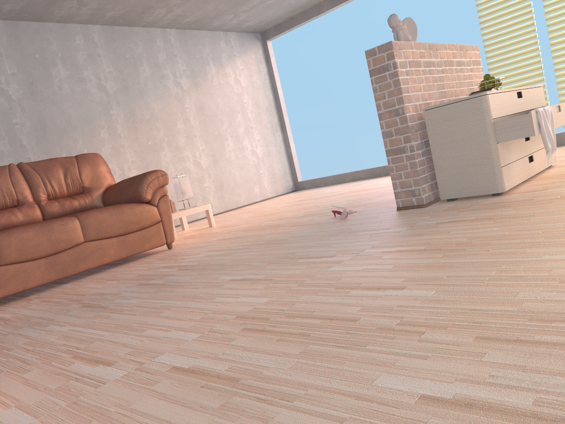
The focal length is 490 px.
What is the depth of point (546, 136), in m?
2.847
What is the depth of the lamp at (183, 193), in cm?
511.7
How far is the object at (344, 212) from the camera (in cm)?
364.7
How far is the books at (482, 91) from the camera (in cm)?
325.3
